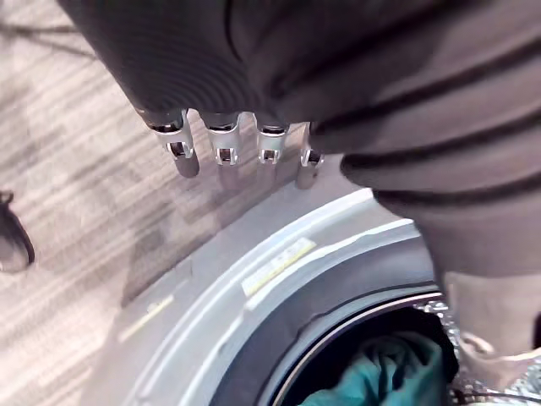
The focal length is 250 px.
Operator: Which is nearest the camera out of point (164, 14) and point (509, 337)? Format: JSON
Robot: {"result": "point (164, 14)"}
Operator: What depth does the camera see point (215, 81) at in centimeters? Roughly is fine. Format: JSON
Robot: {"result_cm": 8}
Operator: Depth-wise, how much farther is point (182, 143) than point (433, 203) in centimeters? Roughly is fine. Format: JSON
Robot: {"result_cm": 8}
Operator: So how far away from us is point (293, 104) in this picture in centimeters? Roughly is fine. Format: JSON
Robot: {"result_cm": 7}
